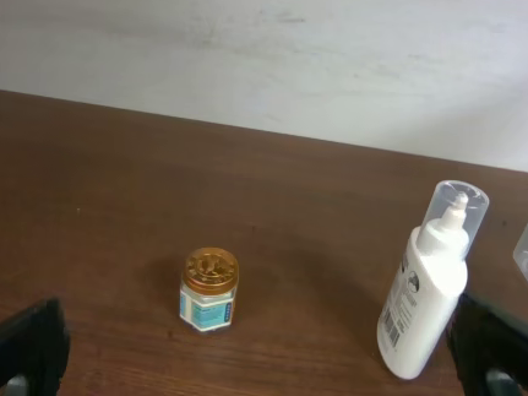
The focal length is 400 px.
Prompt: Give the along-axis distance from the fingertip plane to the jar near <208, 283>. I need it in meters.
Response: 0.138 m

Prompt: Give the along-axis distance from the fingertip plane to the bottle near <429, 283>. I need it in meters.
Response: 0.110 m

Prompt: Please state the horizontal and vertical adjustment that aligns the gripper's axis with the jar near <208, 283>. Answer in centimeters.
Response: 3.6 cm to the left and 11.1 cm down

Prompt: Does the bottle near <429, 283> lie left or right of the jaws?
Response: right

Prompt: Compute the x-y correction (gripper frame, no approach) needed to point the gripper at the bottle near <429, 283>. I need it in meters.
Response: 0.098 m to the right and 0.086 m down

